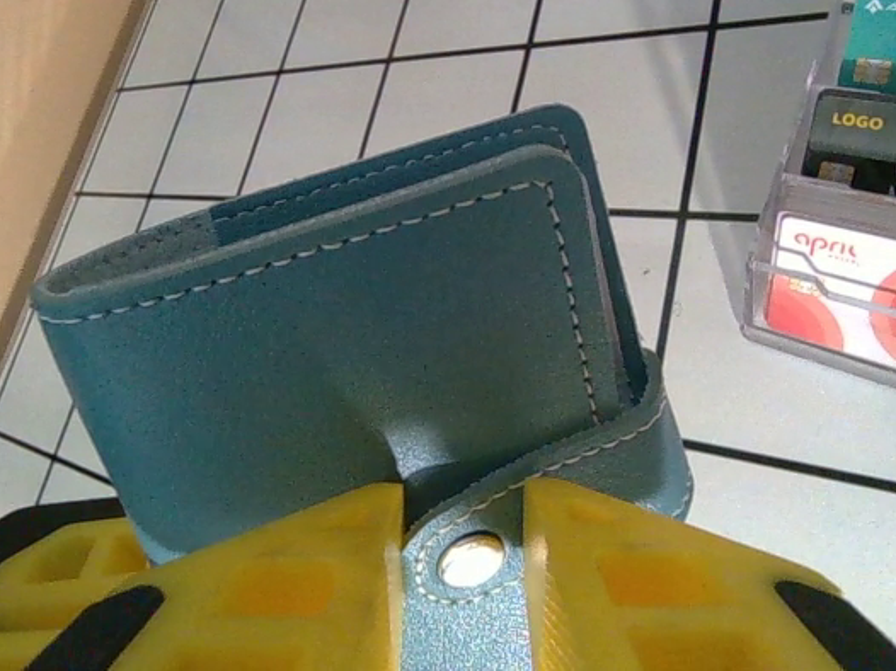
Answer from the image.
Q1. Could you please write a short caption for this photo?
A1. A yellow gripper reaches for the strap of a blue wallet-like holder on a tiled surface.

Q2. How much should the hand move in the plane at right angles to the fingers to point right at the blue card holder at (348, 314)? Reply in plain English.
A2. Jog 1.3 centimeters left and 3.5 centimeters up.

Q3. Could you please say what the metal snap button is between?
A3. The metal snap button is between the two yellow gripper fingers.

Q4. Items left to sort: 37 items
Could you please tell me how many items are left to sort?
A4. 37 items

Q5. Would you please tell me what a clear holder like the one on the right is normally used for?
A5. It is normally used to store or display cards.

